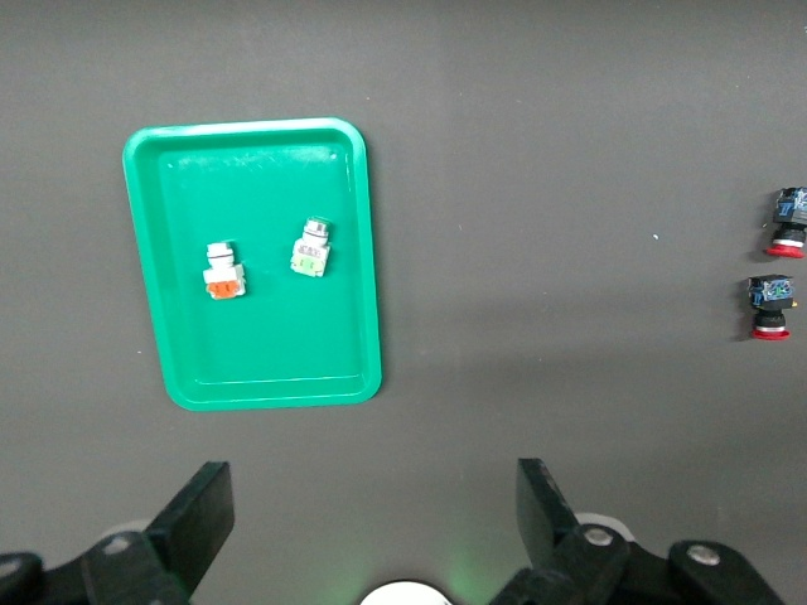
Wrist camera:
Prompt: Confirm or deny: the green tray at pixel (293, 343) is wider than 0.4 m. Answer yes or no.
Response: no

